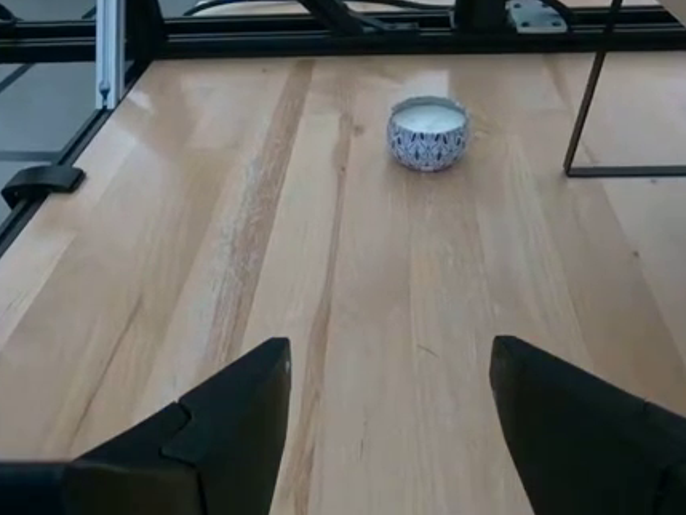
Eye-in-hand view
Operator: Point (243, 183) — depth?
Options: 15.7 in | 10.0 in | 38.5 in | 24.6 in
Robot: 15.7 in
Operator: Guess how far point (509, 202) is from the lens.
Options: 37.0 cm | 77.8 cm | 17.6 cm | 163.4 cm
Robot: 37.0 cm
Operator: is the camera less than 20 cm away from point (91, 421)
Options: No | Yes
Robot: No
